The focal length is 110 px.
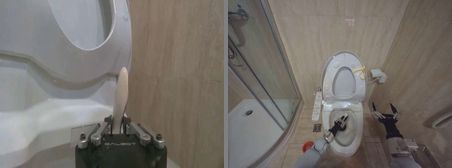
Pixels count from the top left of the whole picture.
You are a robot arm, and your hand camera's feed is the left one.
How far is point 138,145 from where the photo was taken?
0.119 metres

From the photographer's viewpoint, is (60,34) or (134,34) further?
(134,34)

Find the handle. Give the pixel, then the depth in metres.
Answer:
[121,94], 0.195 metres

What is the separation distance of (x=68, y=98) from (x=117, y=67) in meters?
0.175

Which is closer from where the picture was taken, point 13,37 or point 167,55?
point 13,37

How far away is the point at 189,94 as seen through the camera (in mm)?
554

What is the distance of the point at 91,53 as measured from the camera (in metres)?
0.314

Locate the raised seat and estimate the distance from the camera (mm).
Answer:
(70,67), 284 mm

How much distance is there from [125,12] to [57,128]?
0.345 meters

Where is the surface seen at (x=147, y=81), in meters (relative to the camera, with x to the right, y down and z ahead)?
(0.215, -0.015, 0.716)

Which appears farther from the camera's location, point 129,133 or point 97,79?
point 97,79

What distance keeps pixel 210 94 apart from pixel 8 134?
2.225ft

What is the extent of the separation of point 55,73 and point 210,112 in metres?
0.618

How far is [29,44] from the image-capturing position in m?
0.223

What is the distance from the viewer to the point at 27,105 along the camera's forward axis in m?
0.244

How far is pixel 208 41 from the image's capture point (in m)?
0.509

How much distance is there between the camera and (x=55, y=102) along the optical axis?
29.1 centimetres

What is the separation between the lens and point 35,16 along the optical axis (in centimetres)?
22.2

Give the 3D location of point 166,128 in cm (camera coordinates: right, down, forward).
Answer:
(29.5, 18.1, 62.6)
